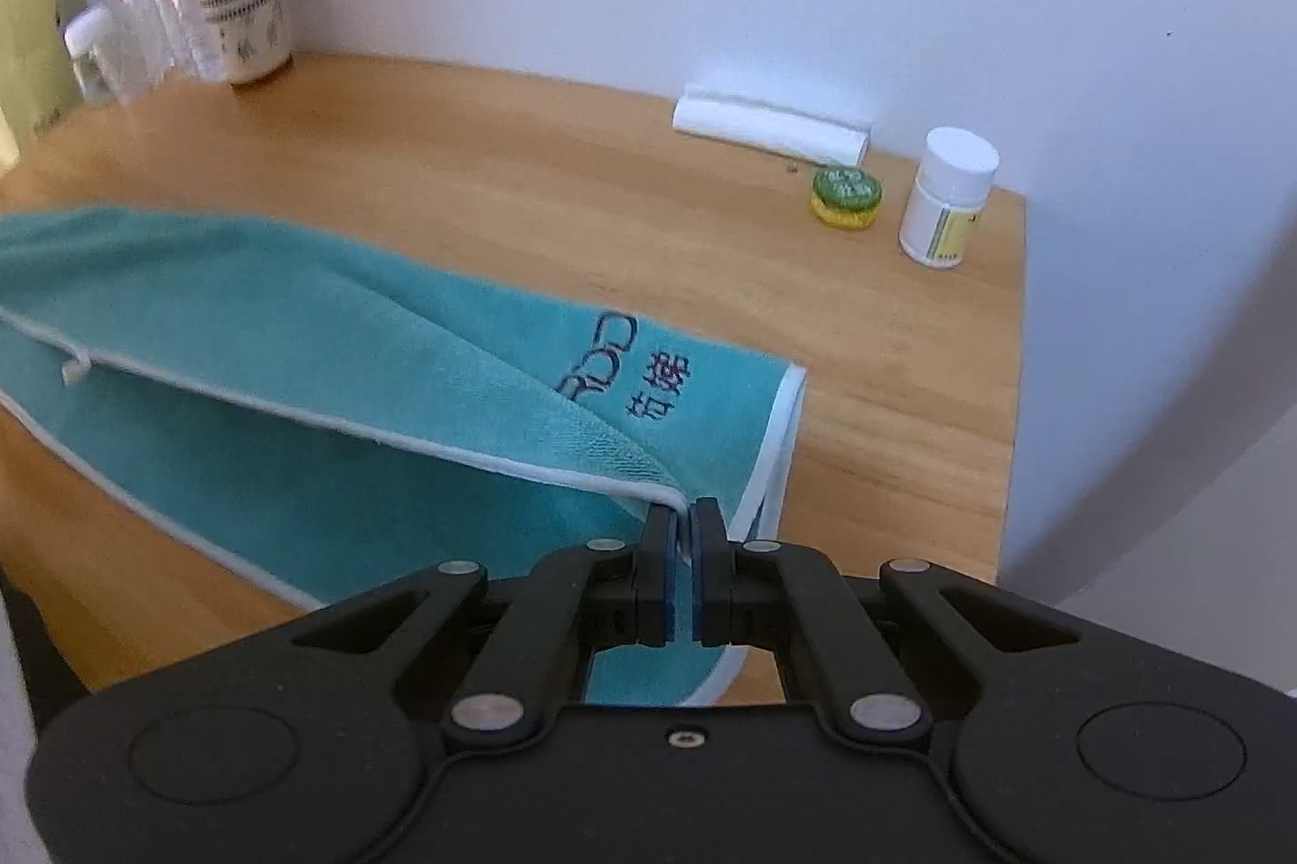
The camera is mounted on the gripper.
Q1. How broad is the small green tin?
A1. around 4.1 centimetres

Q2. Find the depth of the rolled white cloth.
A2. around 40.0 centimetres

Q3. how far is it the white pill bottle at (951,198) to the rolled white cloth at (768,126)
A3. around 13.6 centimetres

